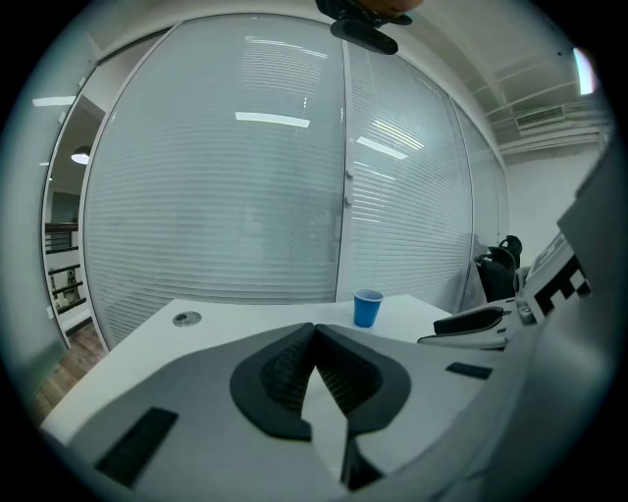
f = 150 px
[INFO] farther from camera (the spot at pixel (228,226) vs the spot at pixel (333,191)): spot at pixel (333,191)
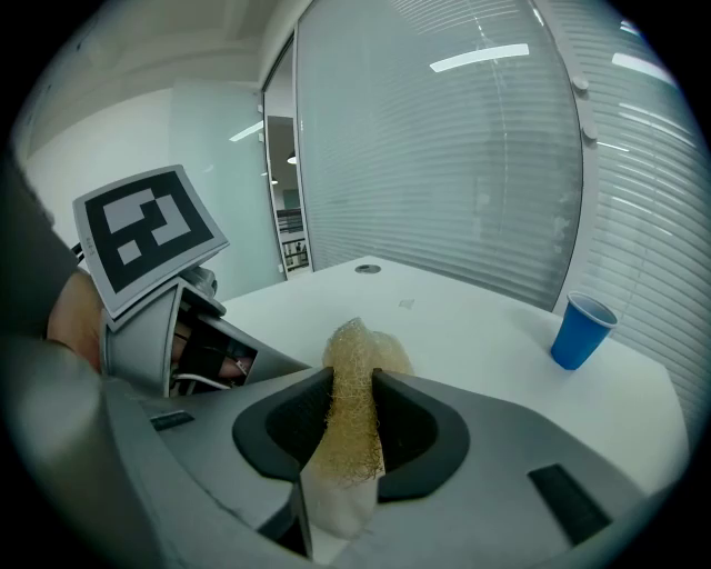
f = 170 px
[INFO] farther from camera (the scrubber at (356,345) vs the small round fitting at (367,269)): small round fitting
